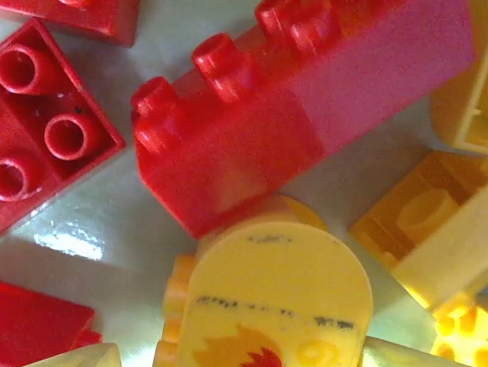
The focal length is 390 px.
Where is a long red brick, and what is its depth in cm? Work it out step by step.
Location: (304, 94)
Opposite edges: (259, 5), (347, 143)
Size in pixels = √((347 − 259)² + (143 − 5)²) = 164 px
Real size ≈ 3.1 cm
Depth = focal length × real size / size in pixels = 390 × 3.1 / 164 = 7.4 cm
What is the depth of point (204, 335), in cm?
8.1
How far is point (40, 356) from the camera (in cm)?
9.1
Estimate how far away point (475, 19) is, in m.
0.081
